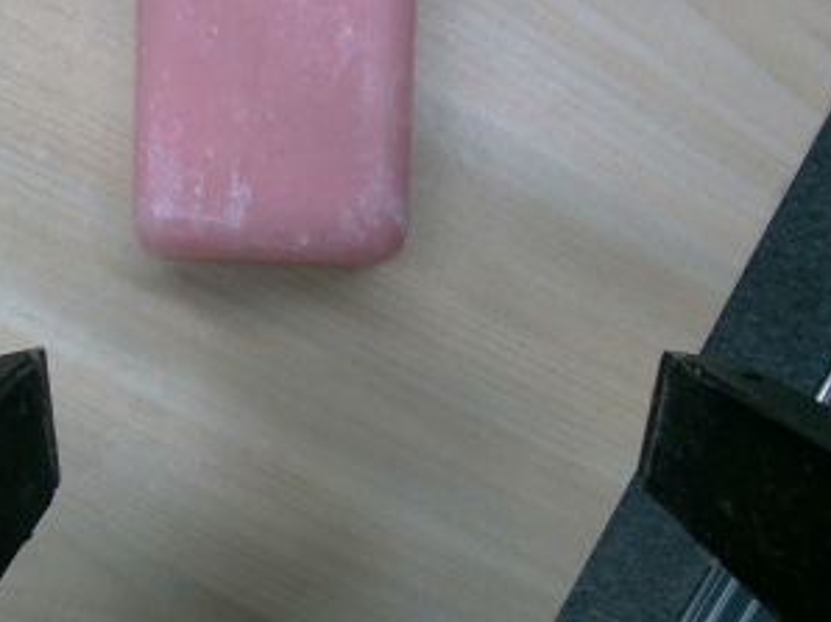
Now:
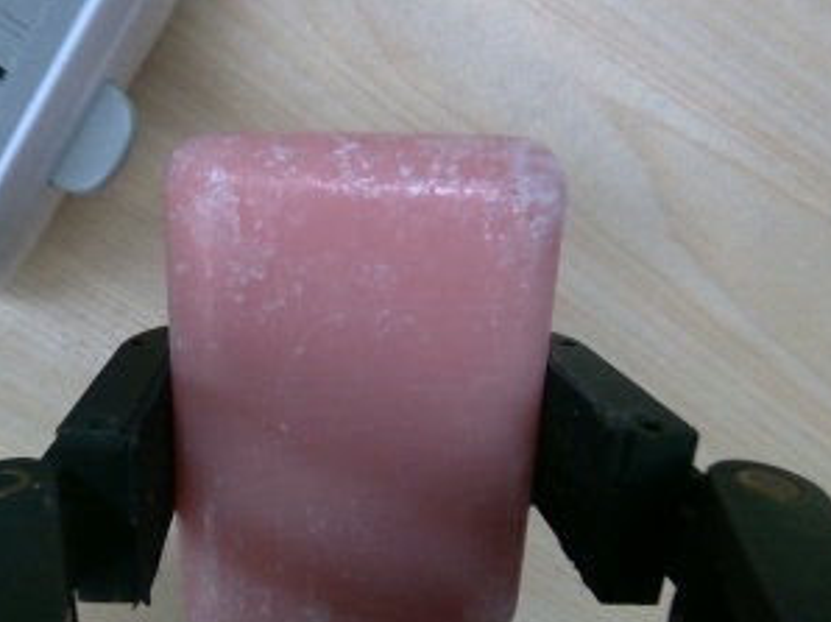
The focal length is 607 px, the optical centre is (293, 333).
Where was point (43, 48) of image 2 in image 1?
out of view
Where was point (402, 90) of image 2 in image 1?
out of view
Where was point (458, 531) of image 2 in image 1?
moved
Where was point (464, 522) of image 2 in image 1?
moved
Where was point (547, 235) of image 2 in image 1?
moved
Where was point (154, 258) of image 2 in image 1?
out of view
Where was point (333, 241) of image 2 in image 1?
out of view
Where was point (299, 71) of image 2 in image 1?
out of view
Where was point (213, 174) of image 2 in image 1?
moved
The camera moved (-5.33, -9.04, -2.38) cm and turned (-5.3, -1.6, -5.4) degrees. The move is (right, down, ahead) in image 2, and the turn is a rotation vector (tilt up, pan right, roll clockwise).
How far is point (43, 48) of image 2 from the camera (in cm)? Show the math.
In image 1: out of view, so can't triangulate
Depth ≈ 9.2 cm
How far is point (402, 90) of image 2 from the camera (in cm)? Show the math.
In image 1: out of view, so can't triangulate
Depth ≈ 14.3 cm
